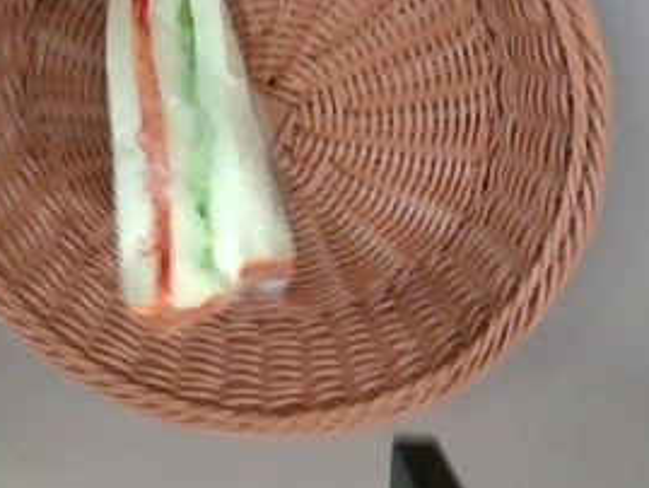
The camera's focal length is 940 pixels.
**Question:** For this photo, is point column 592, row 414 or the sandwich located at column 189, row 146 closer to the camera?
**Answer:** the sandwich located at column 189, row 146

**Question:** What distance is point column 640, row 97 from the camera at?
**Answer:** around 42.3 centimeters

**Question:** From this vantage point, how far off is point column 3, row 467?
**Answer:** around 54.4 centimeters

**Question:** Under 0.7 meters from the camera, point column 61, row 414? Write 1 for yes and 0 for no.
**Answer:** 1

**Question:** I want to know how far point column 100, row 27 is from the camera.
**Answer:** around 40.5 centimeters

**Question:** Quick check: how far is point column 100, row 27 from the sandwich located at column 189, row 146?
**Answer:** around 9.5 centimeters

